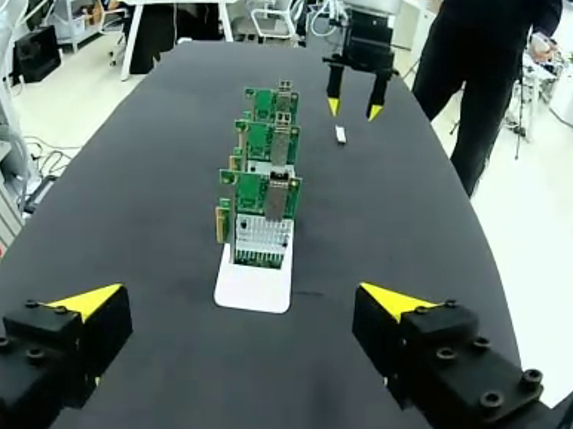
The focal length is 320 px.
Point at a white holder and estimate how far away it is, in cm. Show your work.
Pixel: (245, 287)
Opposite edges: (218, 271), (291, 275)
Span in pixels = sqrt((291 - 218)^2 + (275 - 271)^2) = 73 px
Real span: about 8.0 cm
Depth = focal length * real span / span in pixels = 320 * 8.0 / 73 = 35.1 cm
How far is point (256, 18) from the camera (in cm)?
258.0
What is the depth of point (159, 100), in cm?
63.3
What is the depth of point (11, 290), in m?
0.293
